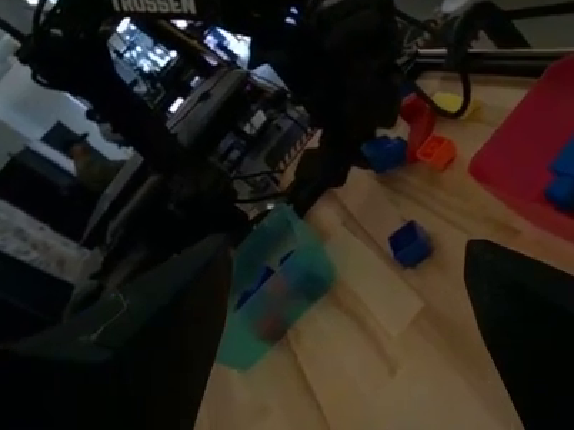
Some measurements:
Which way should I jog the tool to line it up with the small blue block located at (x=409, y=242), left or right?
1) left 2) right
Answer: 2
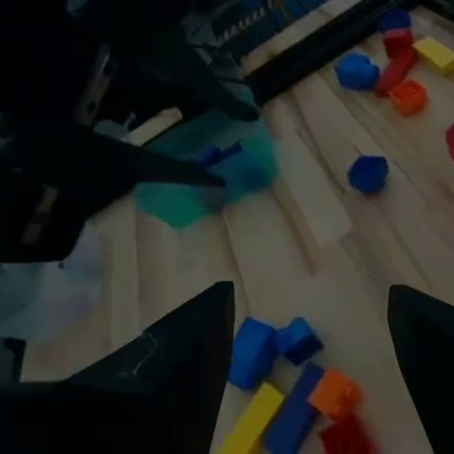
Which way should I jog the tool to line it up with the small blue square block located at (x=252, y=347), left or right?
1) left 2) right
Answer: 1
